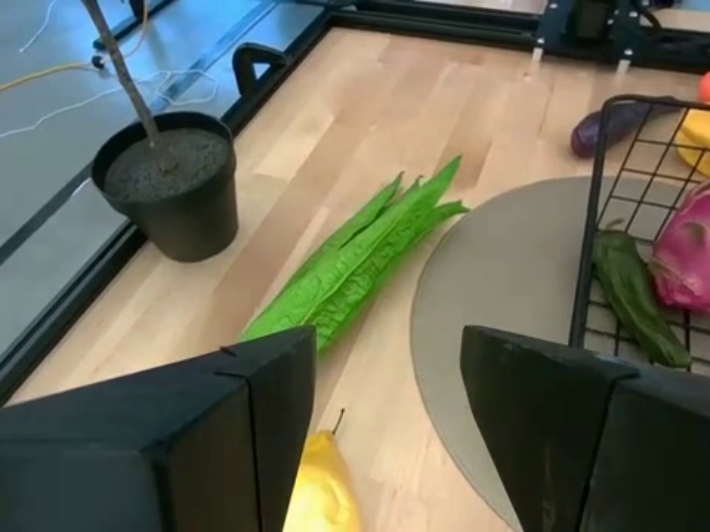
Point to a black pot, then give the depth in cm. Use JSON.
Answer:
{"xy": [166, 186], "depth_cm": 44.3}

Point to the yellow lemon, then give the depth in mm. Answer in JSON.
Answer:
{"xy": [320, 481], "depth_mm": 277}

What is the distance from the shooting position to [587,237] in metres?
0.361

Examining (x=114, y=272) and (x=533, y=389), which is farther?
(x=114, y=272)

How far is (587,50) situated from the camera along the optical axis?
0.758 m

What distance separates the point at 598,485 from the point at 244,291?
433 millimetres

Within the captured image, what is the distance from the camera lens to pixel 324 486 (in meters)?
0.275

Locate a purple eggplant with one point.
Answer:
[605,132]

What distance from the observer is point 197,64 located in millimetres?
2322

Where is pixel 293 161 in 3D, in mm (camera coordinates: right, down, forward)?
(-80, -135, 622)

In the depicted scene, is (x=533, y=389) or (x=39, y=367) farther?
(x=39, y=367)

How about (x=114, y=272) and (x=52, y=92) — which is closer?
(x=114, y=272)

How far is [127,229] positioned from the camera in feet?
1.674

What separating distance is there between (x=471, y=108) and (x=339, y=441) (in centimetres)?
52.8

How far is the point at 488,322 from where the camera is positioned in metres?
0.443

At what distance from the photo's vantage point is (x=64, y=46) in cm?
290.7

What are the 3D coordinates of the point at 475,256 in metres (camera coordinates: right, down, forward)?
(0.124, -0.010, 0.499)

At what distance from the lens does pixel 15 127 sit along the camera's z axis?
2.304 metres

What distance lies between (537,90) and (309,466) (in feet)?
2.190

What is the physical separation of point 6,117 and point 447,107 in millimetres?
2574
